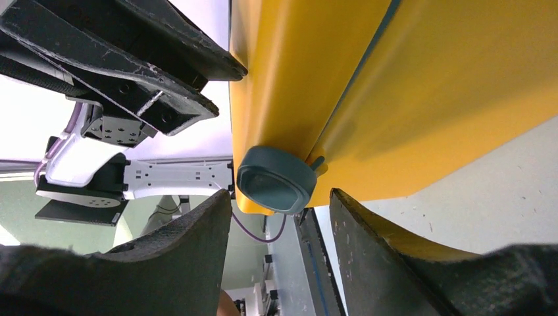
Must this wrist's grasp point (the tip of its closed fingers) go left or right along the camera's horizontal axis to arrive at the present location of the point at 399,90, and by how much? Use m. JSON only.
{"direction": "right", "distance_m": 0.041}

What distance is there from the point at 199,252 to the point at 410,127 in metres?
0.100

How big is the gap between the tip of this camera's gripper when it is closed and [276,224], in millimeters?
779

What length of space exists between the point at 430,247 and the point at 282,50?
0.063 meters

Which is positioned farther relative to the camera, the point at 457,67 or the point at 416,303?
the point at 457,67

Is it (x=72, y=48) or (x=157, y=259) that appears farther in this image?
(x=72, y=48)

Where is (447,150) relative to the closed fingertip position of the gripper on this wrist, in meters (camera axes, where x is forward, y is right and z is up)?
(0.011, 0.095, 0.022)

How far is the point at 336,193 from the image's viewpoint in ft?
0.436

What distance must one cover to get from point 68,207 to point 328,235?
0.768 metres

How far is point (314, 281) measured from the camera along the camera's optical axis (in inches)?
20.57

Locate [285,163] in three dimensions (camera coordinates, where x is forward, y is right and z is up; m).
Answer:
(0.114, 0.002, -0.002)

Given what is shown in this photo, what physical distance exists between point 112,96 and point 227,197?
104 mm

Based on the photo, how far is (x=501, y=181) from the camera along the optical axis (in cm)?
17.0

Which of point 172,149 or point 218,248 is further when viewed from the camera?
point 172,149

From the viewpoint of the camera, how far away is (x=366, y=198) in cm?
22.7

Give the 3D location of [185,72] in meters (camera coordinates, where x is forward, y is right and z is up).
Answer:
(0.191, -0.065, 0.059)

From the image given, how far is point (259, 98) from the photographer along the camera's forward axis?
0.099 meters

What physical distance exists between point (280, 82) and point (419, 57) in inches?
1.65

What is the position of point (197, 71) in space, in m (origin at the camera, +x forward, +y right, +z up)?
(0.195, -0.058, 0.061)

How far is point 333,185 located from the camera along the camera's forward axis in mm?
182

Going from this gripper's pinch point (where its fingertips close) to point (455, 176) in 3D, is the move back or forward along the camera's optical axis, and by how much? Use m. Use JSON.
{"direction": "forward", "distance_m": 0.053}

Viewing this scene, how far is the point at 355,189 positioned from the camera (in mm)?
200

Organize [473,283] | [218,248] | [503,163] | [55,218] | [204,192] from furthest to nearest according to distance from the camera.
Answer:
1. [55,218]
2. [204,192]
3. [503,163]
4. [218,248]
5. [473,283]

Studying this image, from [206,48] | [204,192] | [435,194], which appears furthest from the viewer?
[204,192]

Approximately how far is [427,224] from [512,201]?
77 mm

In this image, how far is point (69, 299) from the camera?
0.133ft

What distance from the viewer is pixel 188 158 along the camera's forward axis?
967mm
